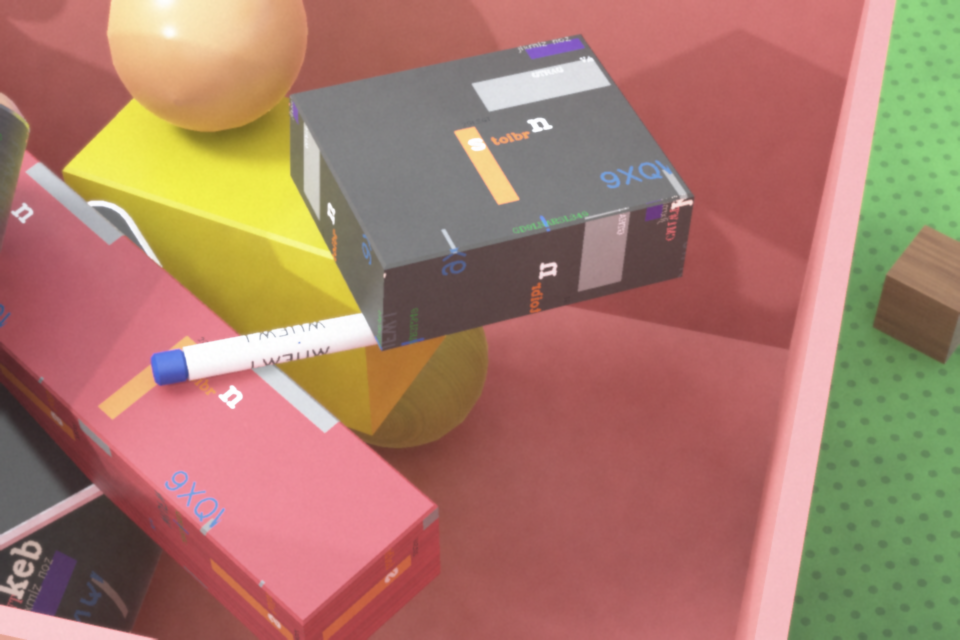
Determine whether the box at pixel (486, 189) is narrower than 5 cm. Answer yes or no.

no

Estimate the distance from the camera to the pen at pixel (261, 349).

The depth is 58.5 cm.

